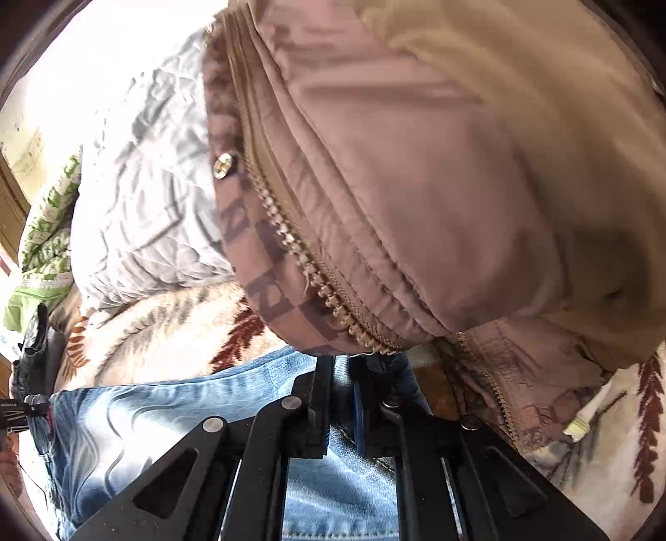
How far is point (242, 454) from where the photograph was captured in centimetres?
6.0

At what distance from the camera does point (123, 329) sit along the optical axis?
240 mm

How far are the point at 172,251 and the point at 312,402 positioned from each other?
159mm

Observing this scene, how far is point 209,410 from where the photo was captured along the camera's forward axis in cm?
15.4

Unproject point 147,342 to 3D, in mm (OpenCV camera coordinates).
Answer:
(-204, 61, 214)

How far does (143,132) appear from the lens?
15.4cm

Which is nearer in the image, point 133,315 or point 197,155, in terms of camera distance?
point 197,155

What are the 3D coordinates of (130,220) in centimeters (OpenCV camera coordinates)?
(-16.7, -5.3, 15.2)

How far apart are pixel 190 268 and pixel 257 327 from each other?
0.073 m

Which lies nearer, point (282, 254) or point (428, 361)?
point (282, 254)

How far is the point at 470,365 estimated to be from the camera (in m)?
0.127

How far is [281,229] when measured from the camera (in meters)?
0.060

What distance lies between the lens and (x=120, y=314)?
253mm

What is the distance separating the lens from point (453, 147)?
0.042 meters

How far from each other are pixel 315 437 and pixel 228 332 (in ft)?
0.484

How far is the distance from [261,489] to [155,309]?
0.261m

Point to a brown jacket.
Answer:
[416,187]

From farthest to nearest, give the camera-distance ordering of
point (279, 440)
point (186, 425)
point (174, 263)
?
point (174, 263) > point (186, 425) > point (279, 440)
